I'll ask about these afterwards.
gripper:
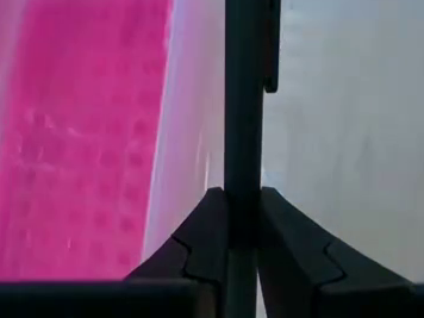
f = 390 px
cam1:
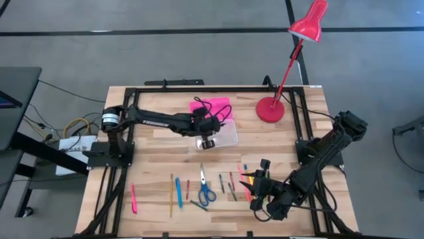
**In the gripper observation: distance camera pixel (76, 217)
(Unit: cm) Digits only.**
21.0

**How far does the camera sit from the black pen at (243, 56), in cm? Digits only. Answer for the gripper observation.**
8.8

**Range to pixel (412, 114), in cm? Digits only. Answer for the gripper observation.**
16.2

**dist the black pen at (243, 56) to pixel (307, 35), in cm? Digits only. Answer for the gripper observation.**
10.2

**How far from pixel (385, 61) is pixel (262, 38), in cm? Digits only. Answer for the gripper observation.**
10.3

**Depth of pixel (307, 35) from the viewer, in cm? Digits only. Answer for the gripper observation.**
17.7

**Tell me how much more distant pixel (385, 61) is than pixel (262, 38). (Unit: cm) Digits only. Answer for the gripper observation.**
7.9

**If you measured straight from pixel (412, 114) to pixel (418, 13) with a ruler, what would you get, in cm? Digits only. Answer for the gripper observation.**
4.6

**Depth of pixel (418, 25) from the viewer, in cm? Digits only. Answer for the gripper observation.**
16.5

